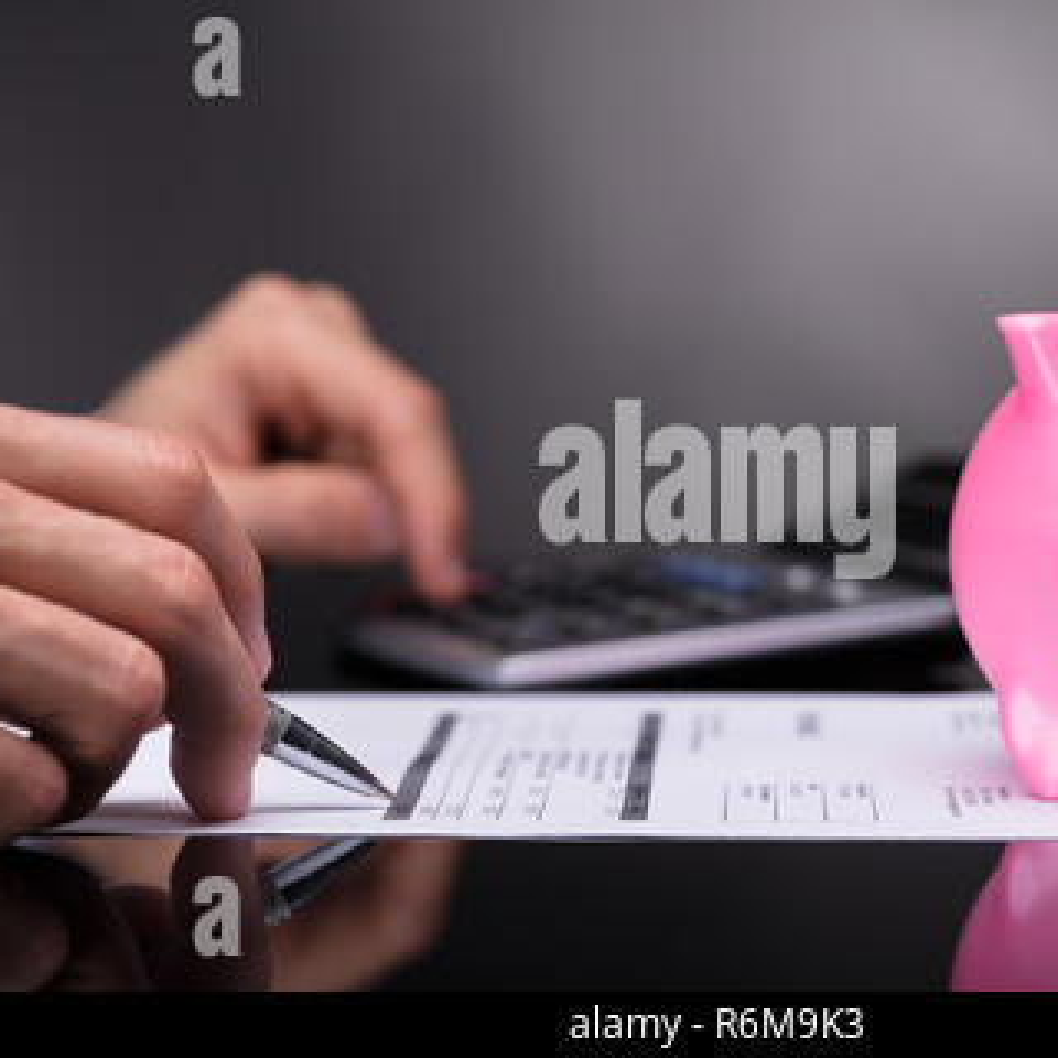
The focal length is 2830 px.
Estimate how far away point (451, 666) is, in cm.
82.4
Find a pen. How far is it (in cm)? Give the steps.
Pixel: (315, 755)
Edge pixels: (269, 722), (391, 798)
Size in the image = sqrt((391 - 269)^2 + (798 - 722)^2) = 144 px
Physical size ≈ 3.3 cm
Distance from the camera = focal length * physical size / size in the image = 2830 * 3.3 / 144 = 64.9 cm
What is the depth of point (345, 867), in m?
0.604
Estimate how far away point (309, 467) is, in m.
1.067
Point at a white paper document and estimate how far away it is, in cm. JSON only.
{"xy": [666, 775], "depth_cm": 67.8}
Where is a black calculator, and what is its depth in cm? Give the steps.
Pixel: (669, 603)
Edge pixels: (358, 649), (940, 563)
Size in the image = sqrt((940 - 358)^2 + (649 - 563)^2) = 588 px
Physical size ≈ 18.1 cm
Distance from the camera = focal length * physical size / size in the image = 2830 * 18.1 / 588 = 87.1 cm
